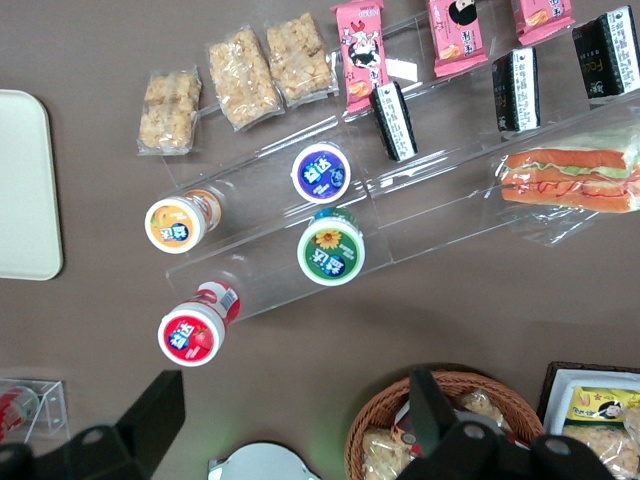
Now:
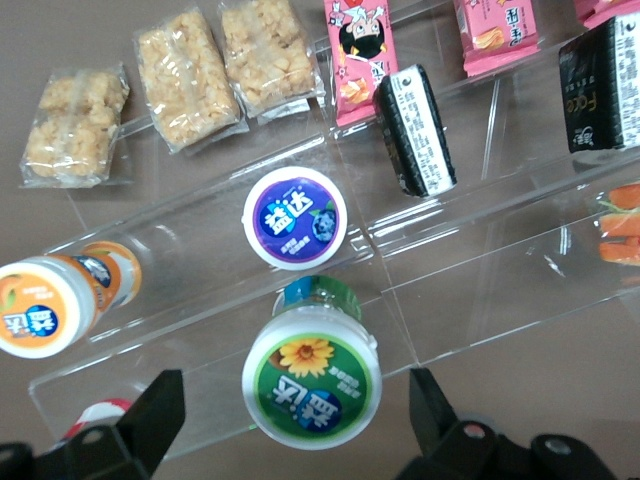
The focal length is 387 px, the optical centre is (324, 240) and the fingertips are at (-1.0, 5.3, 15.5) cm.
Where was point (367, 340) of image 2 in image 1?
[358, 232]
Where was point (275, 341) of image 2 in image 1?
[313, 231]
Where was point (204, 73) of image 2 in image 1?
[256, 75]
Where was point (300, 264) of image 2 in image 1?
[324, 200]
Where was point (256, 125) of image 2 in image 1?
[290, 110]
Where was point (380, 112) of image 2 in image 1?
[372, 108]
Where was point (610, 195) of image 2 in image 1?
[507, 160]
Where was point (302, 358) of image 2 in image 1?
[326, 240]
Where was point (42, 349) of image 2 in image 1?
[179, 248]
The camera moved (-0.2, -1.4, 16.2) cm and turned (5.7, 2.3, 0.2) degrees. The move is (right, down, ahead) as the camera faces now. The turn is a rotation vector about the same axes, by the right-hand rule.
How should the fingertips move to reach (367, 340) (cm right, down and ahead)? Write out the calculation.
In image 1: (358, 232)
Lens distortion: small
With the camera's turn undone = (358, 232) rotated by (-5.7, -2.3, -0.2) degrees = (342, 270)
Disparity in y = 270 - 340 = -70 px
Pixels from centre = 270 - 240 = 30 px
Depth = (focal length × move down - pixels from centre × move ahead) / disparity = (387 × (-1.4) - 30 × 16.2) / (-70) = (-541.8 - 486) / (-70) = -1027.8 / (-70) = 14.7 cm
Right of the camera = (x - centre x) × depth / focal length = (367 - 324) × 14.7 / 387 = 1.6 cm
Down from the camera = (y - centre y) × depth / focal length = (340 - 240) × 14.7 / 387 = 3.8 cm
From the fingertips = (right, down, depth) - fingertips = (1.6, 3.8, 14.7) - (-1.0, 5.3, 15.5) = (2.6, -1.5, -0.8) cm
Between the fingers? maybe
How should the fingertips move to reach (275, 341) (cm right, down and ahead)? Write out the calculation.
In image 1: (313, 231)
Lens distortion: small
With the camera's turn undone = (313, 231) rotated by (-5.7, -2.3, -0.2) degrees = (297, 270)
Disparity in y = 270 - 341 = -71 px
Pixels from centre = 270 - 240 = 30 px
Depth = (focal length × move down - pixels from centre × move ahead) / disparity = (387 × (-1.4) - 30 × 16.2) / (-71) = (-541.8 - 486) / (-71) = -1027.8 / (-71) = 14.5 cm
Right of the camera = (x - centre x) × depth / focal length = (275 - 324) × 14.5 / 387 = -1.8 cm
Down from the camera = (y - centre y) × depth / focal length = (341 - 240) × 14.5 / 387 = 3.8 cm
From the fingertips = (right, down, depth) - fingertips = (-1.8, 3.8, 14.5) - (-1.0, 5.3, 15.5) = (-0.8, -1.5, -1.0) cm
Between the fingers? maybe
